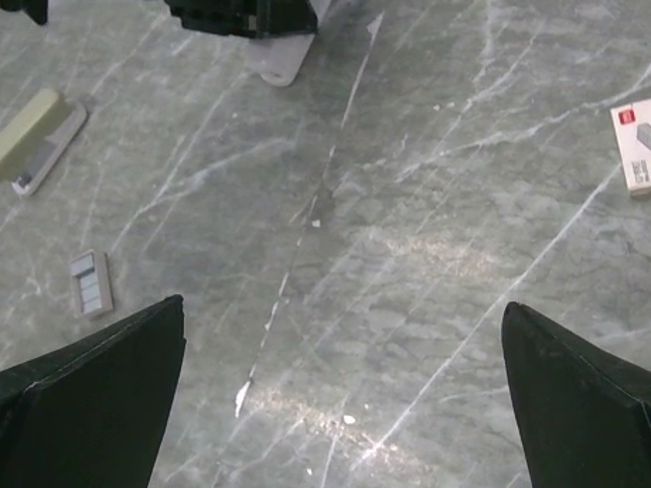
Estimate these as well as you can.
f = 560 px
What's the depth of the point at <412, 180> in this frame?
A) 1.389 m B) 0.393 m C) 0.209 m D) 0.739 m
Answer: B
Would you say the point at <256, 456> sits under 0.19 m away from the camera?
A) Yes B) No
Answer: B
